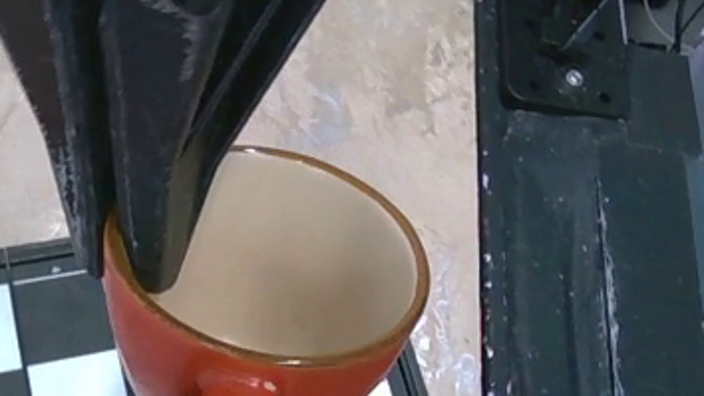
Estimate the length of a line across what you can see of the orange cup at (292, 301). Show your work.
True size: about 6.7 cm
Opposite edges: (135, 390), (414, 232)
Apparent size = sqrt((414 - 135)^2 + (390 - 232)^2) = 321 px
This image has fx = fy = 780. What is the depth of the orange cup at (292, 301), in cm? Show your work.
Distance = focal length * true size / apparent size = 780 * 6.7 / 321 = 16.3 cm
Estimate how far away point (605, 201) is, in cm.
39.3
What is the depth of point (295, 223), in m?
0.176
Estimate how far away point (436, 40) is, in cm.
41.8
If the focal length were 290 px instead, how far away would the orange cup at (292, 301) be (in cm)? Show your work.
Distance = focal length * true size / apparent size = 290 * 6.7 / 321 = 6.1 cm
